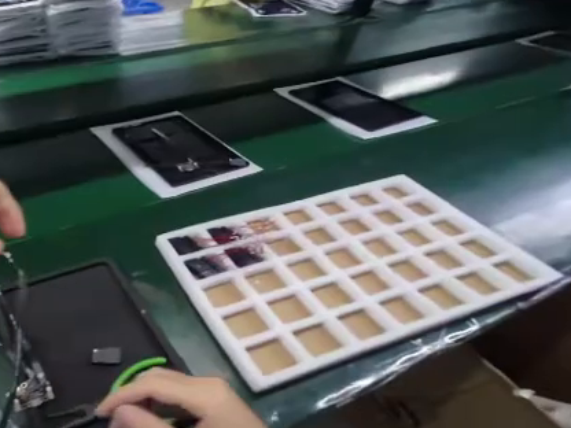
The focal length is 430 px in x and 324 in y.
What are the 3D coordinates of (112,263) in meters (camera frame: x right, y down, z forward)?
(-0.216, 0.083, 0.505)

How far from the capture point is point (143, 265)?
531 mm

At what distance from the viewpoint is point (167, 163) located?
2.369ft

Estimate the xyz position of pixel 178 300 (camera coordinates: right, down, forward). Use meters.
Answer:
(-0.131, 0.140, 0.514)

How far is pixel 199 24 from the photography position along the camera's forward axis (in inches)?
62.59

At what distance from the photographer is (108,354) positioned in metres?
0.411

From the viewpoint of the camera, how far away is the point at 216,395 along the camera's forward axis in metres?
0.288

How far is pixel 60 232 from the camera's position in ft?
1.786

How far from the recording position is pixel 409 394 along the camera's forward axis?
0.998 m

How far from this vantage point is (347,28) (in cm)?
166.5

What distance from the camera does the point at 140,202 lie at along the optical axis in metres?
0.618

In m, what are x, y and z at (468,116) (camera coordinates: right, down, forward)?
(0.358, -0.276, 1.068)
